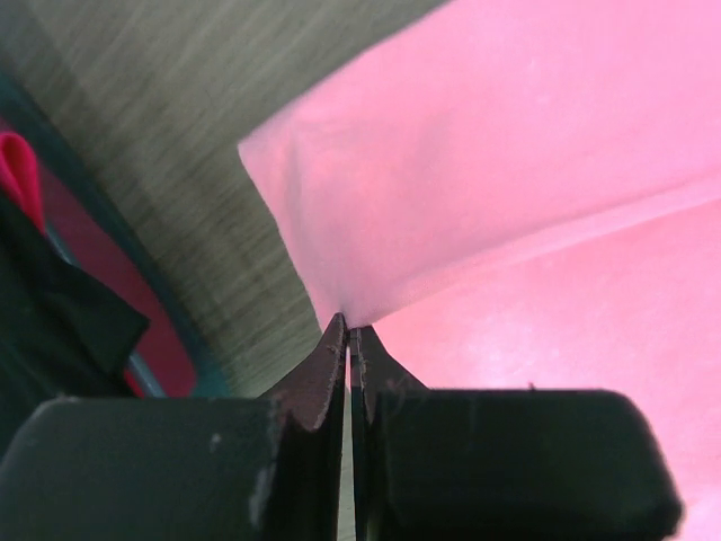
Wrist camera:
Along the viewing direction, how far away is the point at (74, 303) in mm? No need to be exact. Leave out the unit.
168
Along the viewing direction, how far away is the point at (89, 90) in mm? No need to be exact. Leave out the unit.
254
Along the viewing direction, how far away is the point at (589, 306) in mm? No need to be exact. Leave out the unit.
192
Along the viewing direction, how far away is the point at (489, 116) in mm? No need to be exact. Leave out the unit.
186
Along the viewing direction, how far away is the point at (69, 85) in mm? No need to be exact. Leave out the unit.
258
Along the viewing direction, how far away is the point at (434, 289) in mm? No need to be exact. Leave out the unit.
210
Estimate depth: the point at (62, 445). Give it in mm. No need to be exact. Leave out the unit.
31
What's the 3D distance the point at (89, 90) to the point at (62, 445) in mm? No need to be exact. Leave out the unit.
287
